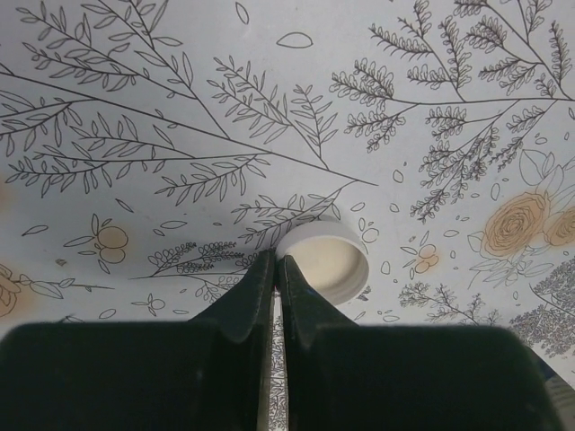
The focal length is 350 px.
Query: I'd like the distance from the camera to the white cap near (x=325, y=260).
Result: about 6 in
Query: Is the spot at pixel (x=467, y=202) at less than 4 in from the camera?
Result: no
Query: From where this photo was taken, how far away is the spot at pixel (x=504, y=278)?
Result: about 8 in
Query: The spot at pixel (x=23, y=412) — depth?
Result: about 1 in
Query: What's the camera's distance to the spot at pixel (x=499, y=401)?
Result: about 1 in
